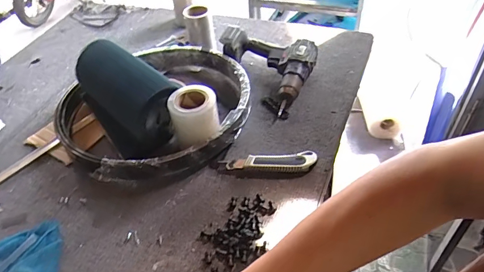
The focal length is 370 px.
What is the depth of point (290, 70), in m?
0.75
